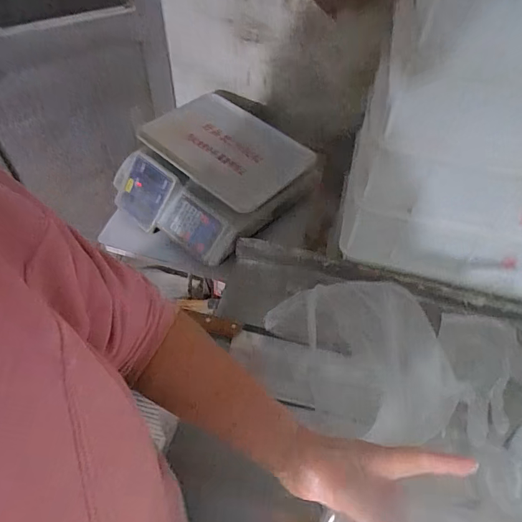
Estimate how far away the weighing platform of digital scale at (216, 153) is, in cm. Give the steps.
Opposite edges: (138, 131), (315, 162)
Actual span: about 37.1 cm
Span in the image = sqrt((315 - 138)^2 + (162 - 131)^2) = 180 px
Focal length: about 400 px
Depth = focal length * actual span / span in the image = 400 * 37.1 / 180 = 82.4 cm
